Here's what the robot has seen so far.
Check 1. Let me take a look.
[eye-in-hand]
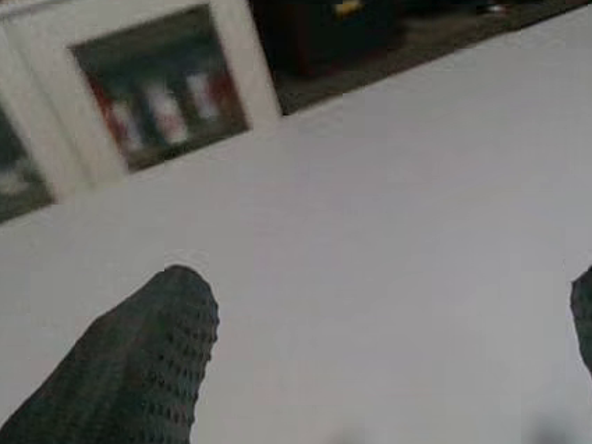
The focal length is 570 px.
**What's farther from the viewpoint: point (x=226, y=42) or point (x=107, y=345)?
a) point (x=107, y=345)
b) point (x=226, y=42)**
b

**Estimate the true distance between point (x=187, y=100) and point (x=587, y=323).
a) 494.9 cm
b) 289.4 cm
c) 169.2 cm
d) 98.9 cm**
d

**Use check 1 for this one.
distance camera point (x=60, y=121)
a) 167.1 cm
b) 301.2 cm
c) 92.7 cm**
c

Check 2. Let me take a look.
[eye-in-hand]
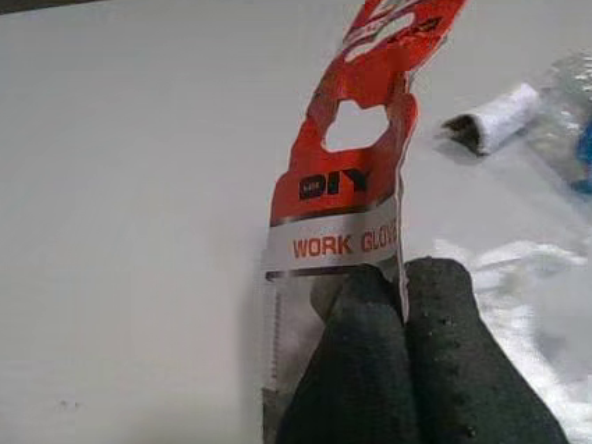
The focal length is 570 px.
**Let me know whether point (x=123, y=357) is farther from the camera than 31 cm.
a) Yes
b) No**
b

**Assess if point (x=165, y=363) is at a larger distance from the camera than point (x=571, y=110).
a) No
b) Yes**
a

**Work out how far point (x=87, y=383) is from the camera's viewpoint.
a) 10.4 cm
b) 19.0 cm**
b

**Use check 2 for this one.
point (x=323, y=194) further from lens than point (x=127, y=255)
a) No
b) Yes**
a

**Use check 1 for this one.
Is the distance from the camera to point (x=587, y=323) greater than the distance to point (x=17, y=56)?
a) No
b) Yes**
a

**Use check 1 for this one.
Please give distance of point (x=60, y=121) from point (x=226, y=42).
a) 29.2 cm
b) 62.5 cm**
a

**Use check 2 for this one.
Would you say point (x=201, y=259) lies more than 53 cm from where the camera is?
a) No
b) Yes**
a

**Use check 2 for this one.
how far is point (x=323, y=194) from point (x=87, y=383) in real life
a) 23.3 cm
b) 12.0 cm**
b

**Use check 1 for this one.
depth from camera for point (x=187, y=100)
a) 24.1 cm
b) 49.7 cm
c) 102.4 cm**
c

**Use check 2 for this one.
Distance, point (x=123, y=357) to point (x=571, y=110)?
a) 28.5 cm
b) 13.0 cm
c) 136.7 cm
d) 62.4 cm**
a

